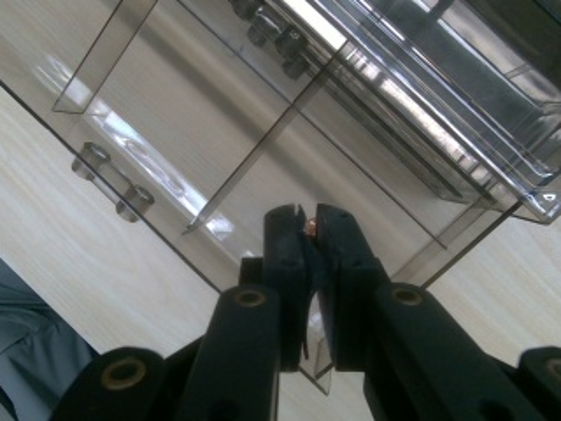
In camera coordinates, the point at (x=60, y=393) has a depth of 12.1 inches.
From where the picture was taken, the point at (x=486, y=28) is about 7.7 inches away.
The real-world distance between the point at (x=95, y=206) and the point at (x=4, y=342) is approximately 5.9 inches.
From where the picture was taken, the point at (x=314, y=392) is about 9.3 inches away.
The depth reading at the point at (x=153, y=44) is 8.6 inches.
